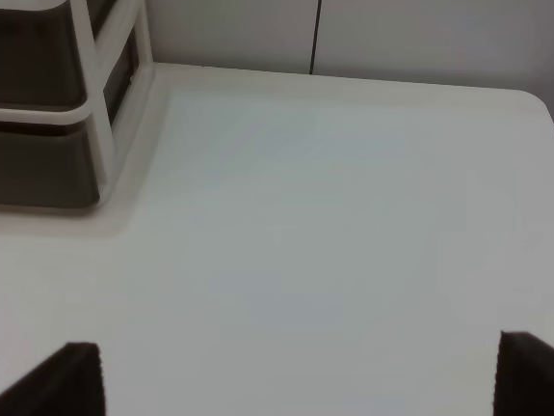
| closer to viewer the spot at pixel (163, 303) vs the spot at pixel (293, 15) | The spot at pixel (163, 303) |
| closer: the spot at pixel (157, 23) or the spot at pixel (464, 364) | The spot at pixel (464, 364) |
| further back: the spot at pixel (86, 177) or the spot at pixel (9, 52) | The spot at pixel (86, 177) |
| depth reading for the spot at pixel (478, 394) | 41 centimeters |
| straight-line distance the spot at pixel (464, 364) to the spot at pixel (478, 394) | 2 centimeters |
| point-to-point distance the spot at pixel (86, 177)–the spot at pixel (157, 23) | 26 centimeters |
